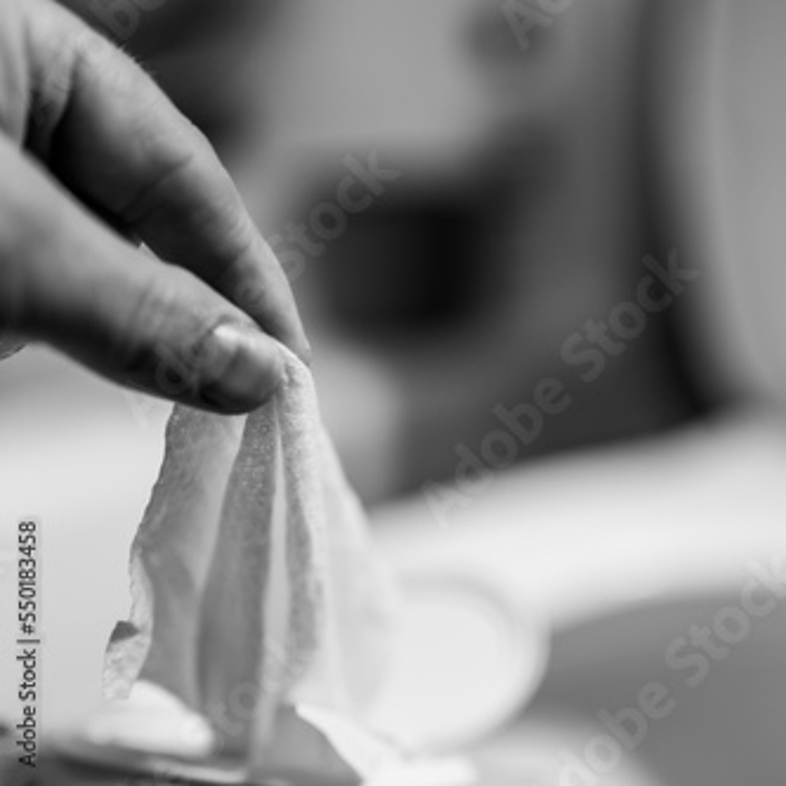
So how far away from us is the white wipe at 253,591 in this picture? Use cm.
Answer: I'd say 45.0 centimeters.
